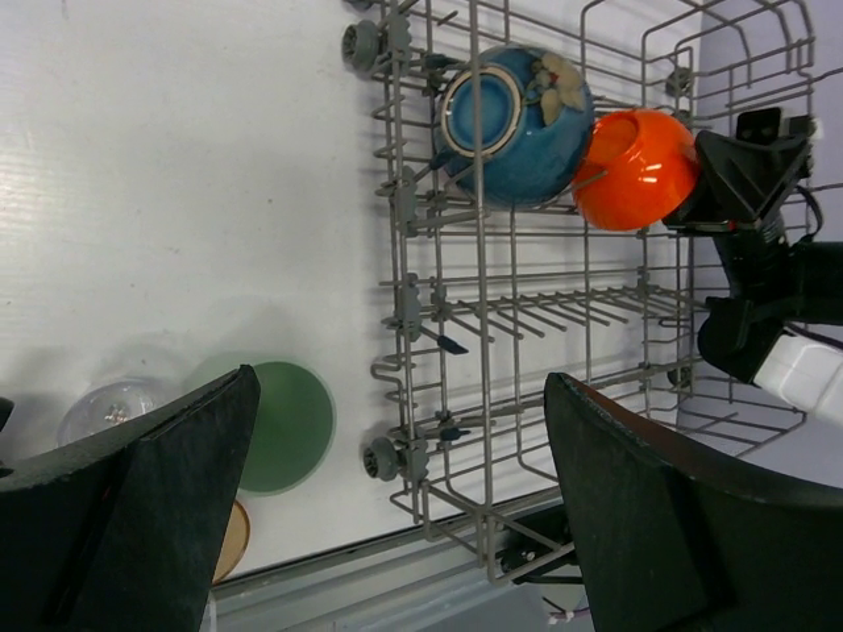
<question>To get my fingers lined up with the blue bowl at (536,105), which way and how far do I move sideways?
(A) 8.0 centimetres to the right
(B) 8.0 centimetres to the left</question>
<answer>A</answer>
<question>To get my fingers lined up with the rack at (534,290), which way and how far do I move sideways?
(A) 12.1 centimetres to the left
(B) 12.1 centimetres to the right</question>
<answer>B</answer>
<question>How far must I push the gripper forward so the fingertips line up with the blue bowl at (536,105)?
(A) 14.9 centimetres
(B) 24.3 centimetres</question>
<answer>B</answer>
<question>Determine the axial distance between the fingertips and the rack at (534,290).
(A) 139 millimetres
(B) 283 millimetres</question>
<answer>B</answer>
